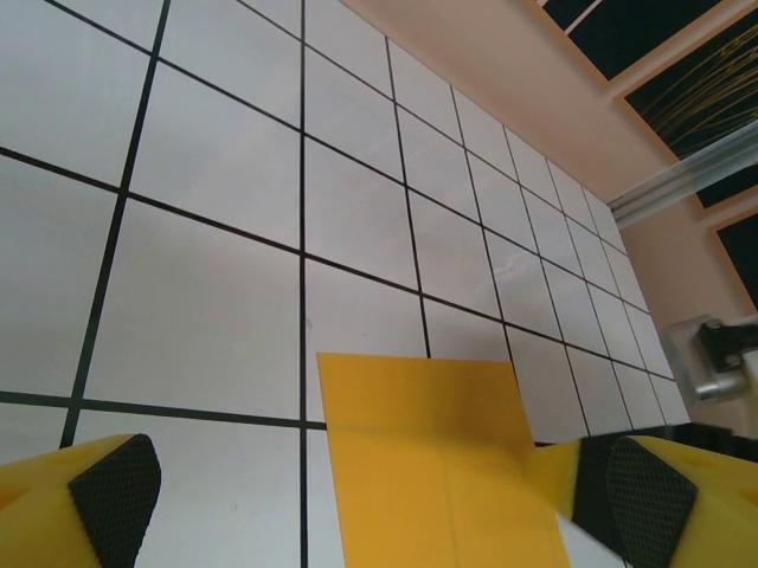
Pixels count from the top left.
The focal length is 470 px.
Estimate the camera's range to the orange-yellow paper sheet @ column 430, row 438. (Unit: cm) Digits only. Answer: 28.6
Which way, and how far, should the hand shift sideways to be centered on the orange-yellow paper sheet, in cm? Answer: right 3.1
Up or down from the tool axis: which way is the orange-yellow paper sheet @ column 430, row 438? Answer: down
